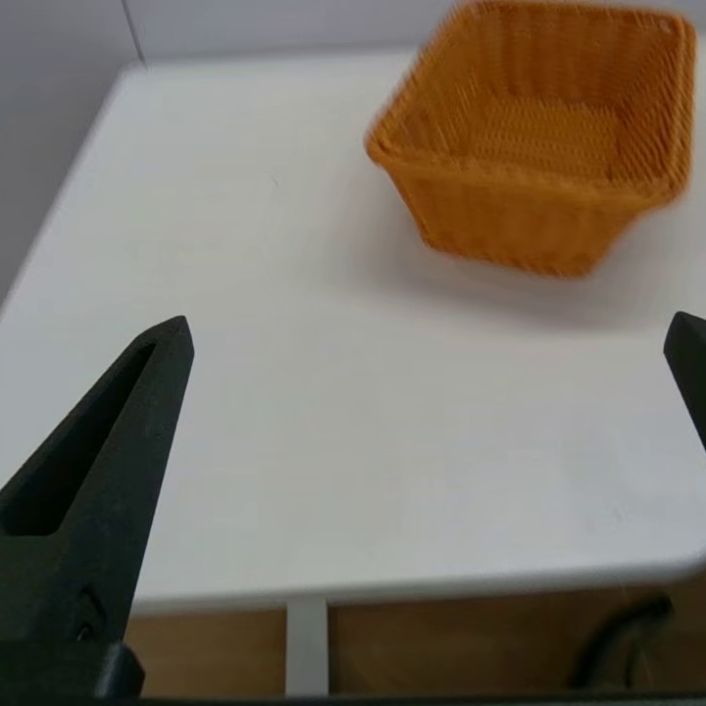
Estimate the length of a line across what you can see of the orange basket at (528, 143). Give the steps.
Physical span ≈ 19.5 cm
Edge pixels: (377, 121), (690, 151)
Span in pixels = √((690 - 377)² + (151 - 121)²) = 314 px
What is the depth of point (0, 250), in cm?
83.2
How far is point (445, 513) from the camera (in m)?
0.32
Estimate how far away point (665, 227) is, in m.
0.47
